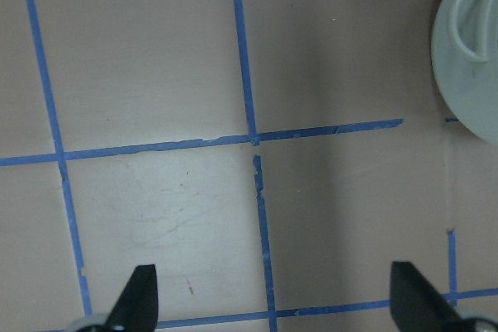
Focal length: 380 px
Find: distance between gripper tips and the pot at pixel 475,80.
35.8 centimetres
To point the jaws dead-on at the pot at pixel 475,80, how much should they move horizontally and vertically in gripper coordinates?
23.6 centimetres right, then 8.9 centimetres up
